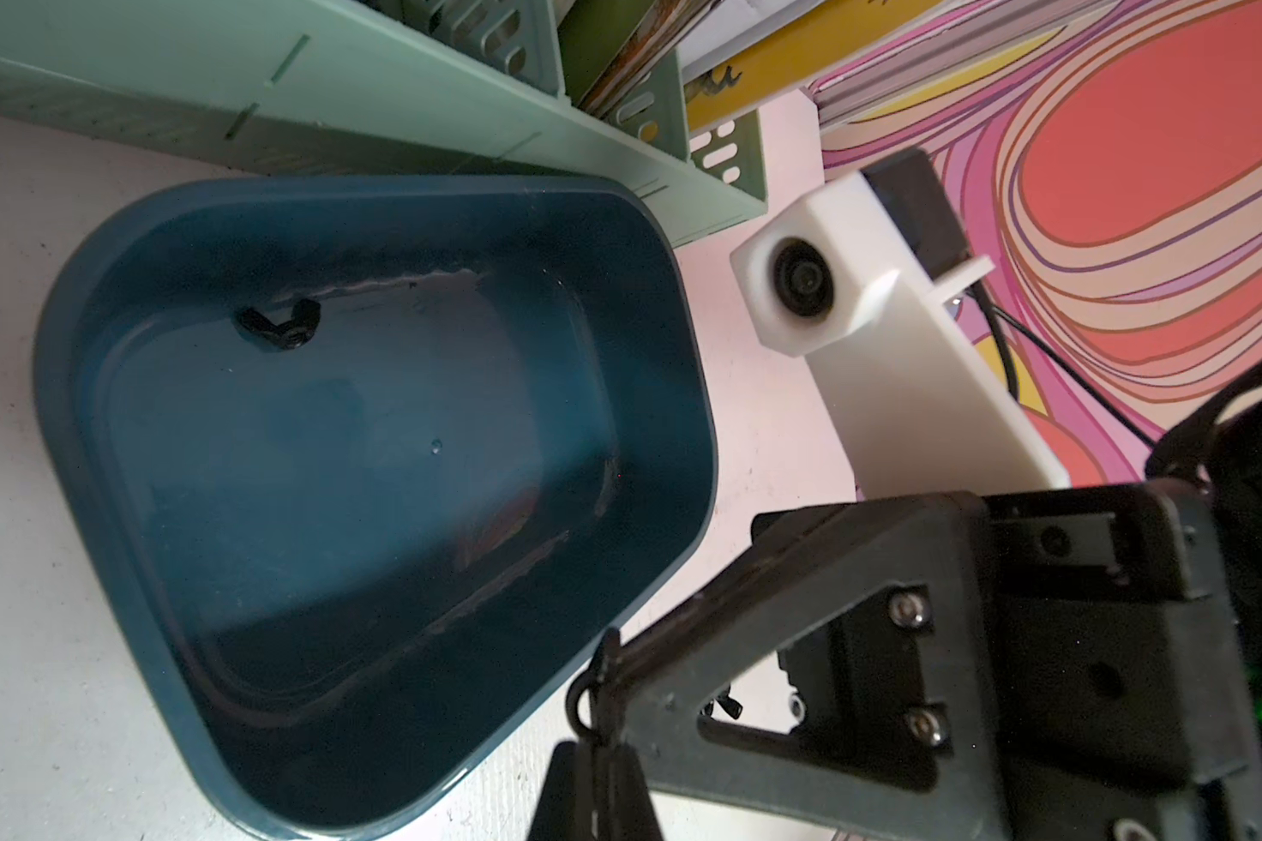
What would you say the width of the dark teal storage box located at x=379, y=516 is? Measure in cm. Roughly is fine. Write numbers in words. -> Sixteen centimetres
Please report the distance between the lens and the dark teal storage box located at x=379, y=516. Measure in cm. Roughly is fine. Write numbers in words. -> Twenty-two centimetres
